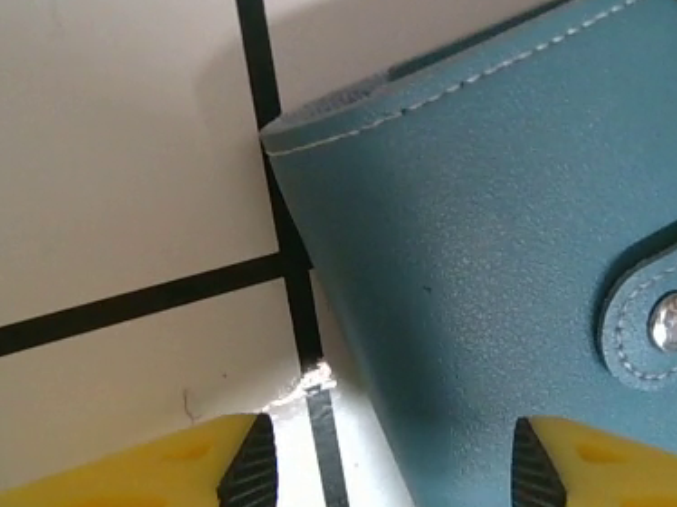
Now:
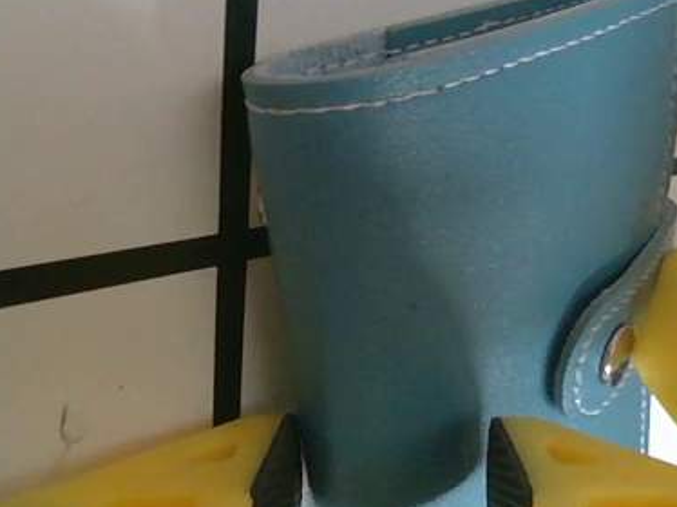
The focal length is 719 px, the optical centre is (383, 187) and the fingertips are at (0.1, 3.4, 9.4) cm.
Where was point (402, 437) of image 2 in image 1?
[447, 401]
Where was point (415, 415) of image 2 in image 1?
[454, 381]
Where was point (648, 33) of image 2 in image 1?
[648, 16]
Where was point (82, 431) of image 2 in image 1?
[200, 410]
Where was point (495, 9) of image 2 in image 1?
[493, 28]
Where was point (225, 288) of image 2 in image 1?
[294, 293]
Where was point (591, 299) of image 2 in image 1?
[625, 269]
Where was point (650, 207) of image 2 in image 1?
out of view
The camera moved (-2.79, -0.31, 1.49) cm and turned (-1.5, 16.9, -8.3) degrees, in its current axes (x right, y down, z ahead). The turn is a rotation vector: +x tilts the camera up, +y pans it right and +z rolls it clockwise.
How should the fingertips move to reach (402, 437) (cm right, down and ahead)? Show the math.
In image 1: (447, 401)
Lens distortion: small
With the camera's turn undone = (447, 401) rotated by (1.5, -16.9, 8.3) degrees = (202, 377)
Disparity in x = 202 − 402 = -200 px
Pixels from centre = 202 − 383 = -181 px
Depth = (focal length × move right − pixels from centre × move ahead) / disparity = (719 × (-2.79) − (-181) × 1.49) / (-200) = (-2006.01 − (-269.69)) / (-200) = -1736.32 / (-200) = 8.7 cm
Right of the camera = (x − centre x) × depth / focal length = (402 − 383) × 8.7 / 719 = 0.2 cm
Down from the camera = (y − centre y) × depth / focal length = (437 − 187) × 8.7 / 719 = 3.0 cm
Offset = (right, down, depth) − fingertips = (0.2, 3.0, 8.7) − (0.1, 3.4, 9.4) = (0.1, -0.4, -0.7) cm
Would the fingertips close on that exact spot? yes
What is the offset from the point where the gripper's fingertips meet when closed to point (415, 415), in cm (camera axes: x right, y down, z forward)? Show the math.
In image 1: (454, 381)
Lens distortion: small
With the camera's turn undone = (454, 381) rotated by (1.5, -16.9, 8.3) degrees = (213, 357)
Disparity in x = 213 − 415 = -202 px
Pixels from centre = 213 − 383 = -170 px
Depth = (focal length × move right − pixels from centre × move ahead) / disparity = (719 × (-2.79) − (-170) × 1.49) / (-202) = (-2006.01 − (-253.3)) / (-202) = -1752.71 / (-202) = 8.7 cm
Right of the camera = (x − centre x) × depth / focal length = (415 − 383) × 8.7 / 719 = 0.4 cm
Down from the camera = (y − centre y) × depth / focal length = (415 − 187) × 8.7 / 719 = 2.8 cm
Offset = (right, down, depth) − fingertips = (0.4, 2.8, 8.7) − (0.1, 3.4, 9.4) = (0.3, -0.6, -0.7) cm
Would the fingertips close on that exact spot? yes
